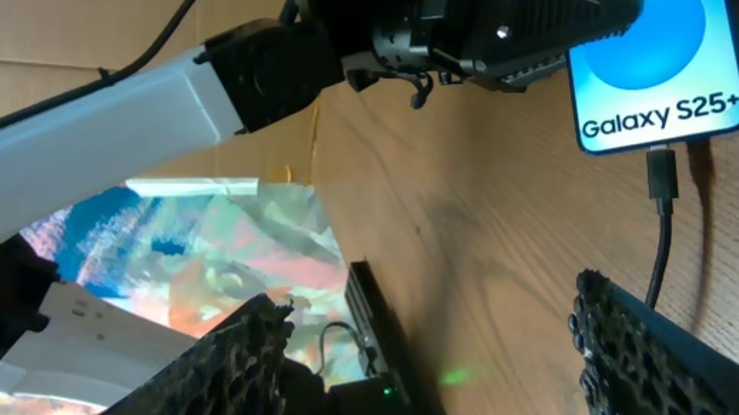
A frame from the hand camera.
Query: how far forward along the gripper's pointing direction is the phone located at (666,80) relative to the finger tips
(Unit: millimeters) No need to be exact.
Result: 139mm.
Query: Quick one: lateral offset from the jaws to the phone located at (666,80)? (Unit: millimeters) No need to be exact.
Result: 118mm right.
Query: Work out whether, in its camera frame, the gripper shifts up or down to point straight at the phone located at (666,80).
Result: Up.
